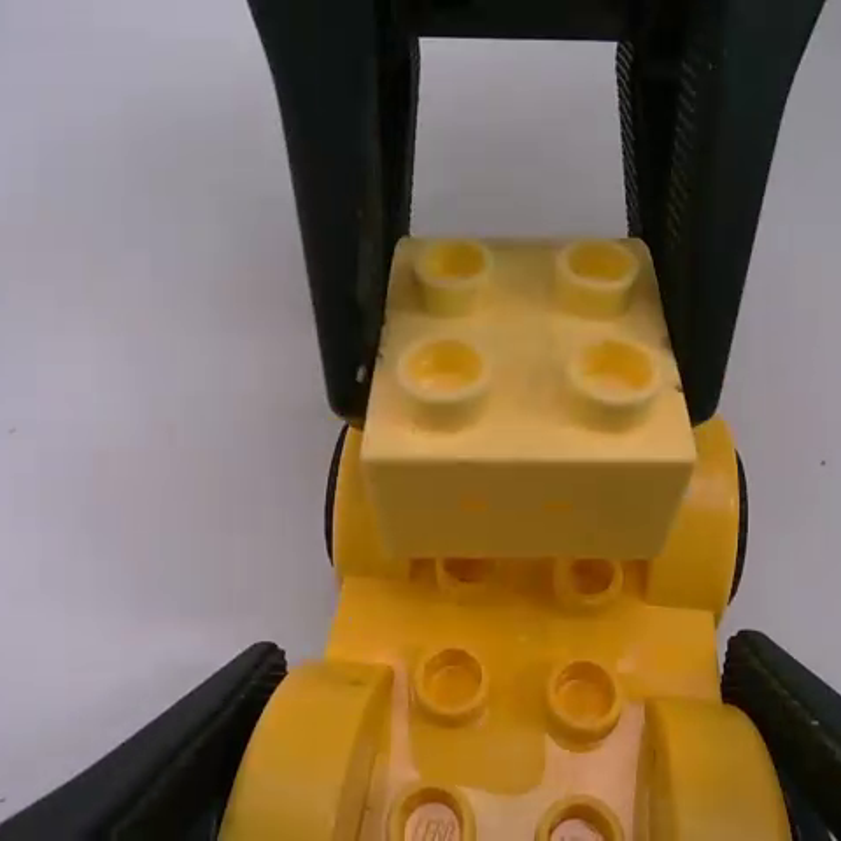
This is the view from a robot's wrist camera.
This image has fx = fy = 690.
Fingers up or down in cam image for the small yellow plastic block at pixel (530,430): up
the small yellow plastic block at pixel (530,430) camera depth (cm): 7.1
